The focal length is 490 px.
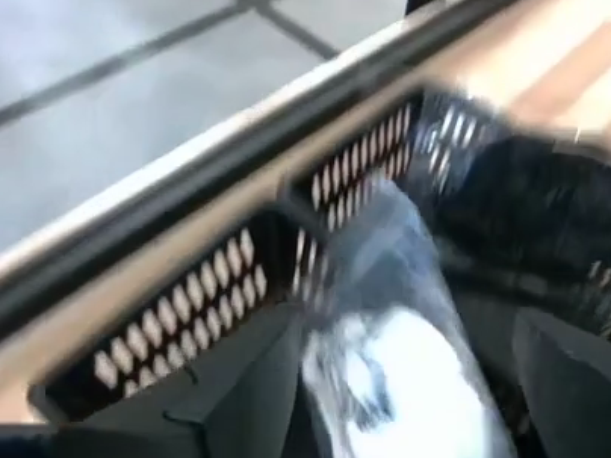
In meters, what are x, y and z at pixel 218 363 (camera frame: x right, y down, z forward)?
(-0.013, 0.021, 0.077)

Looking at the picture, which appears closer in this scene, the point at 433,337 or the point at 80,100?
the point at 433,337

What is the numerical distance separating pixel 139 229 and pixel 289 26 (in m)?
1.922

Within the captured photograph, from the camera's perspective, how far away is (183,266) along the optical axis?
0.643 feet

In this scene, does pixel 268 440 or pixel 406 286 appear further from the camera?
pixel 406 286

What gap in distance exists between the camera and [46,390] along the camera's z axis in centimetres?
16.8

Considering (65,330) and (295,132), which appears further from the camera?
(295,132)

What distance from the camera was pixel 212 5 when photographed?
2074 millimetres

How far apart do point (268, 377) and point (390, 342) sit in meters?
0.096

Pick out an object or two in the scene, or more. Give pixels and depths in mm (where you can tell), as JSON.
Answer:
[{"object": "black mesh tray", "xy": [180, 330]}, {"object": "white crinkly packet", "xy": [390, 369], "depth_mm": 166}]

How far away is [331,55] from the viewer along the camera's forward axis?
6.198 ft

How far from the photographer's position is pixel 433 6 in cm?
37.7

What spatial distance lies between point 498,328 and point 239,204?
15.1cm

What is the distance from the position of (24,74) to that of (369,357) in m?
1.884

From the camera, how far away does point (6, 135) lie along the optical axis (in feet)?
5.061

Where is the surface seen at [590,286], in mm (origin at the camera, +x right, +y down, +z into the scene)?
(139, 28, 223)

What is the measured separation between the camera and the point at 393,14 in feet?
6.839

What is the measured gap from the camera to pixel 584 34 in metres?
0.386
